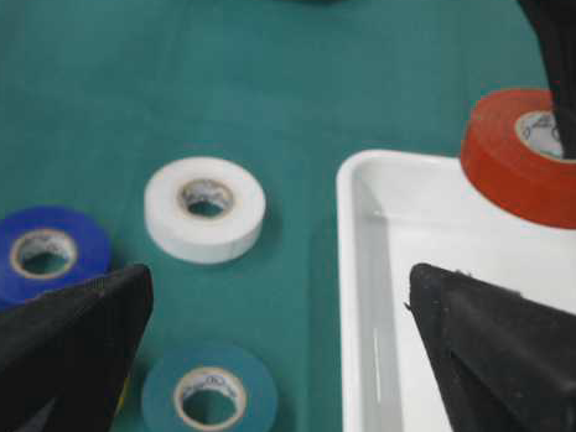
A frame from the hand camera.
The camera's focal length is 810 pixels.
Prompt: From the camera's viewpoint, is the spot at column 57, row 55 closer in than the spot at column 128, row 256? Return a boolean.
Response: False

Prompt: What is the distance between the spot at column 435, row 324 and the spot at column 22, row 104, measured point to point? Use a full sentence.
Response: The vector from the spot at column 435, row 324 to the spot at column 22, row 104 has a length of 0.478 metres.

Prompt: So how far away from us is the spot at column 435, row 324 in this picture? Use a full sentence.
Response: In camera coordinates, the spot at column 435, row 324 has a depth of 0.140 metres.

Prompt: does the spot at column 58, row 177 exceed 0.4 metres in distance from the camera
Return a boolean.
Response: True

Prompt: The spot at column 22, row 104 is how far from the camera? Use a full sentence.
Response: From where the picture was taken, the spot at column 22, row 104 is about 0.559 metres away.

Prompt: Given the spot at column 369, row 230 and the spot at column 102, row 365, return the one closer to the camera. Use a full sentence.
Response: For the spot at column 369, row 230 versus the spot at column 102, row 365, closer to the camera is the spot at column 102, row 365.

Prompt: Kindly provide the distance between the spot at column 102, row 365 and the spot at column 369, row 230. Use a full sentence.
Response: From the spot at column 102, row 365 to the spot at column 369, row 230 it is 0.398 metres.

